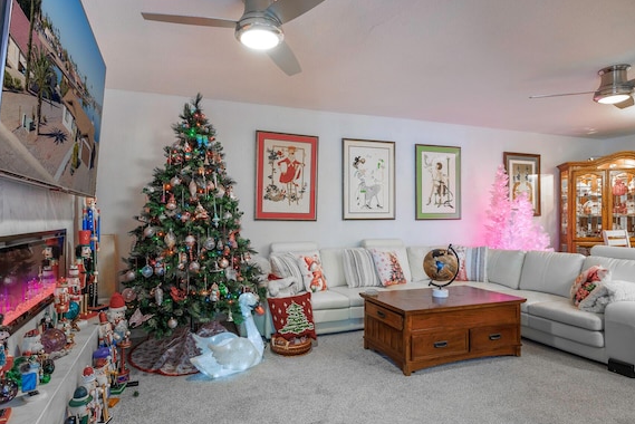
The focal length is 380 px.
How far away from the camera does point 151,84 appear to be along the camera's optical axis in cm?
376

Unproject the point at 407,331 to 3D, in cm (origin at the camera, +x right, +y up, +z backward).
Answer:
(69, -92, -292)

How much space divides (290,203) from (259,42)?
8.03 feet

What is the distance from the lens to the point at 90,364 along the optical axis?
89.9 inches

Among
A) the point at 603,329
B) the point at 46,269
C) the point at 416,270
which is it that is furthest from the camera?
the point at 416,270

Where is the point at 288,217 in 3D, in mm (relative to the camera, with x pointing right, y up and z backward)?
(-353, -63, -4587)

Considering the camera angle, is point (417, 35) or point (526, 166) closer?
point (417, 35)

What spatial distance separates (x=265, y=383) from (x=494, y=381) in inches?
66.3

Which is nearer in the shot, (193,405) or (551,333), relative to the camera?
(193,405)

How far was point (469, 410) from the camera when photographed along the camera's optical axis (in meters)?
2.38

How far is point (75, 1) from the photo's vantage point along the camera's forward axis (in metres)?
1.72

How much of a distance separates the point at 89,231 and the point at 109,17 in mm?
1449

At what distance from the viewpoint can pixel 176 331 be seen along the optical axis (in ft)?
11.0

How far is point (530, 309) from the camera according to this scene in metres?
3.71

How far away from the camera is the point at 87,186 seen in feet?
8.16

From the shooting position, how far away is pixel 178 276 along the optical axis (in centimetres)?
309

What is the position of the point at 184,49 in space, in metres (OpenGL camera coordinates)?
(-1.04, 1.27, -2.98)

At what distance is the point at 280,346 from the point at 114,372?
4.37 feet

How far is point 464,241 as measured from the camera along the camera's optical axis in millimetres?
5643

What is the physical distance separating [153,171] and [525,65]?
3.69m

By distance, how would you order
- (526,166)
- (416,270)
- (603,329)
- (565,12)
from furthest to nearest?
(526,166) → (416,270) → (603,329) → (565,12)

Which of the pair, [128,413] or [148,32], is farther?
[148,32]

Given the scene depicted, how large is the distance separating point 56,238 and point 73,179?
0.41 m
